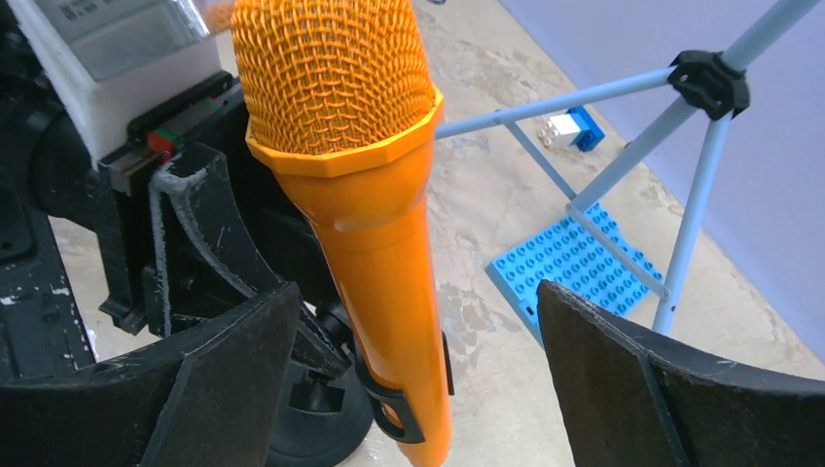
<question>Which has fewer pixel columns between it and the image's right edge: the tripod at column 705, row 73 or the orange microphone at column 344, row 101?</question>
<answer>the tripod</answer>
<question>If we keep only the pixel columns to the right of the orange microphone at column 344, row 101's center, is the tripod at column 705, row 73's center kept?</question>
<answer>yes</answer>
